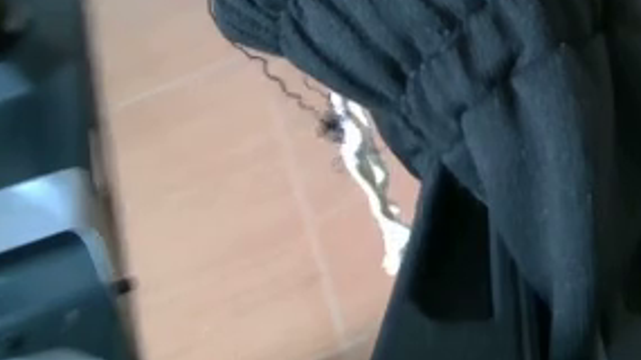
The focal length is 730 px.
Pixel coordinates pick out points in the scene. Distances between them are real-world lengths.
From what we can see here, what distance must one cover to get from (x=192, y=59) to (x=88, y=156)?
1.387 metres

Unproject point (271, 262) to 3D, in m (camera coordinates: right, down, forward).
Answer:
(-0.090, 0.159, 1.476)

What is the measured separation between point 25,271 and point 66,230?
3.5cm

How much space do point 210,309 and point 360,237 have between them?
1.024ft

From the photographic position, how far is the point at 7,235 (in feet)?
1.637

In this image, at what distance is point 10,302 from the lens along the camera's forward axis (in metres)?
0.494

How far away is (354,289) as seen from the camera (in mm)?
1383

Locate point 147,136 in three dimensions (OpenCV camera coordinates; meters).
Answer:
(-0.389, -0.104, 1.773)

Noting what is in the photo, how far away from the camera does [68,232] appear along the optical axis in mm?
491

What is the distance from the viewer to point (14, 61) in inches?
22.88

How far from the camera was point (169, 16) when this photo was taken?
6.560 ft

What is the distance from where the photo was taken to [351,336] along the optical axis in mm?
1334

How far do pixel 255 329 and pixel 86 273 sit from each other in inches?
37.16

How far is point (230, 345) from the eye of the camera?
1403mm

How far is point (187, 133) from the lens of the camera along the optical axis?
5.699 ft

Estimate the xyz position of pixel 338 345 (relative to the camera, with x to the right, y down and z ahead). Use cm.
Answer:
(3.7, 29.5, 133.6)

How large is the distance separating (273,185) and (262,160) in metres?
0.077
